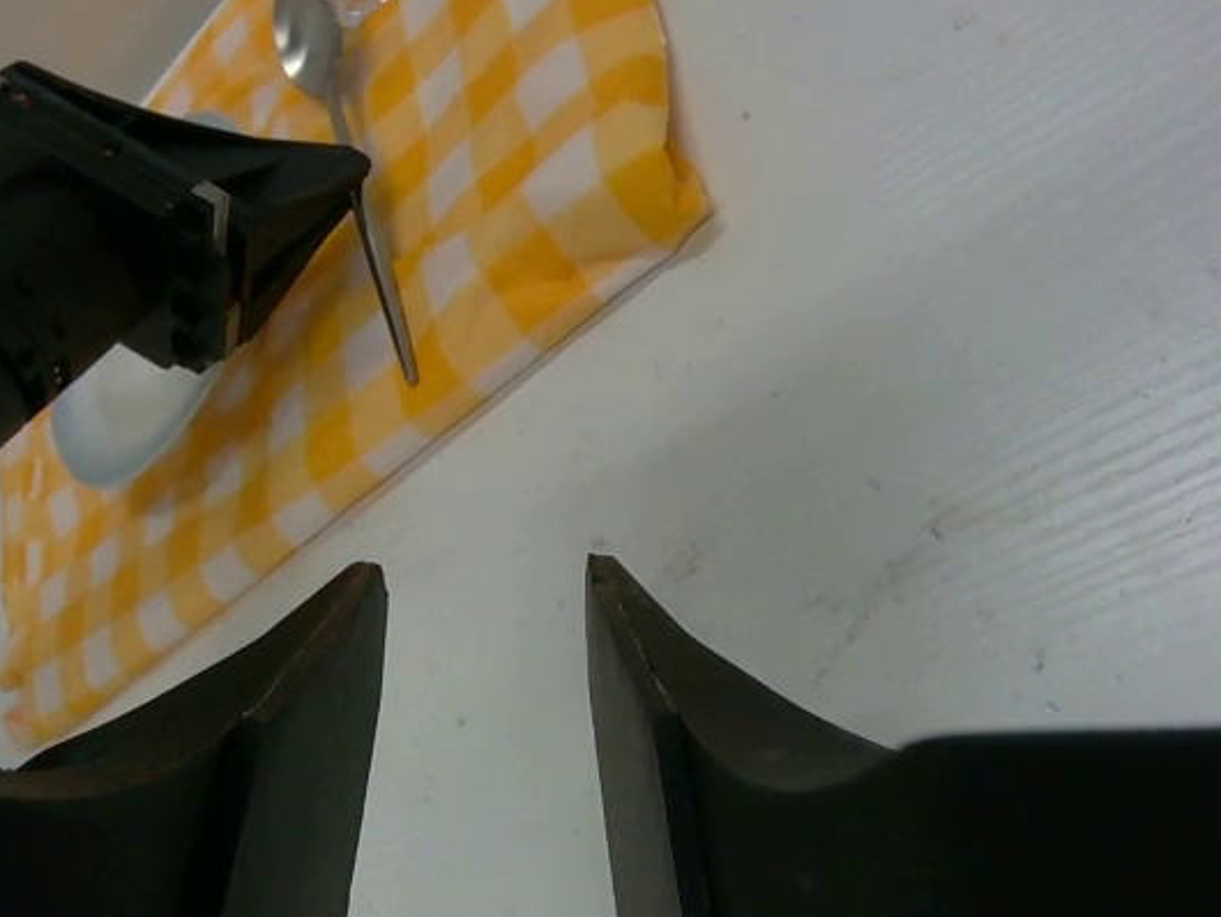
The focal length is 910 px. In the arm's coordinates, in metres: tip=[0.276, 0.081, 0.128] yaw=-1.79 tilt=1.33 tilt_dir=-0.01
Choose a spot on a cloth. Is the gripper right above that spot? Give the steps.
Cloth: at (507, 95)
Where the gripper would land: (781, 653)
Error right in the image ≈ -0.062 m
Error up in the image ≈ 0.194 m
Image right, in the arm's axes = (cos(yaw), sin(yaw)) = (cos(-1.79), sin(-1.79)) = (-0.217, -0.976)
Image up, in the arm's axes = (-sin(yaw), cos(yaw)) = (0.976, -0.217)
Move = error right * image right + error up * image up = -0.062 * (-0.217, -0.976) + 0.194 * (0.976, -0.217) = (0.203, 0.018) m
Goal = tip + move = (0.276, 0.081) + (0.203, 0.018) = (0.479, 0.099) m
Length of the move = sqrt(0.203^2 + 0.018^2) = 0.204 m
Lined up (within 0.02 m)? 0.204 >= 0.02, so no
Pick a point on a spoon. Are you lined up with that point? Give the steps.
Spoon: at (305, 21)
Where the gripper would land: (781, 653)
Error right in the image ≈ -0.151 m
Error up in the image ≈ 0.273 m
Image right, in the arm's axes = (cos(yaw), sin(yaw)) = (cos(-1.79), sin(-1.79)) = (-0.217, -0.976)
Image up, in the arm's axes = (-sin(yaw), cos(yaw)) = (0.976, -0.217)
Move = error right * image right + error up * image up = -0.151 * (-0.217, -0.976) + 0.273 * (0.976, -0.217) = (0.299, 0.088) m
Goal = tip + move = (0.276, 0.081) + (0.299, 0.088) = (0.575, 0.169) m
Length of the move = sqrt(0.299^2 + 0.088^2) = 0.312 m
Lined up (within 0.02 m)? 0.312 >= 0.02, so no
